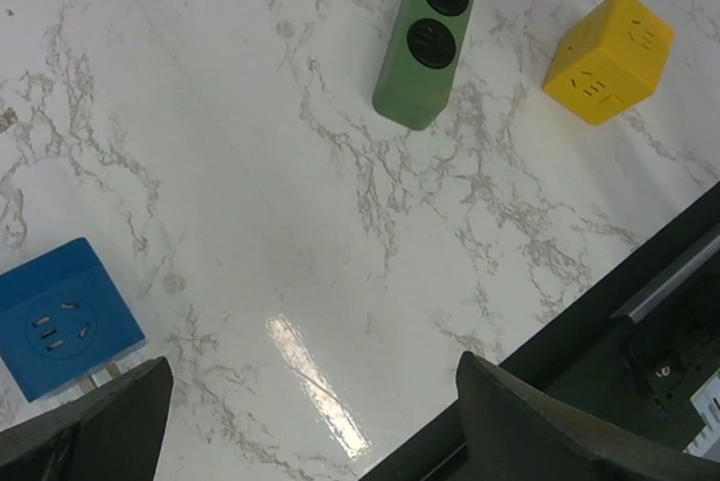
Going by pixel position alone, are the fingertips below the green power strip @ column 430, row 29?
Yes.
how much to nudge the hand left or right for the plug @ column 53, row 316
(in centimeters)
Left: 12 cm.
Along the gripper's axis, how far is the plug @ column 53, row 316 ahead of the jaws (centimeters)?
Approximately 7 cm.
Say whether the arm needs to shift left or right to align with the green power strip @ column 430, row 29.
Right.
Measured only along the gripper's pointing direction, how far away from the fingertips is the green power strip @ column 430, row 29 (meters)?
Approximately 0.29 m.
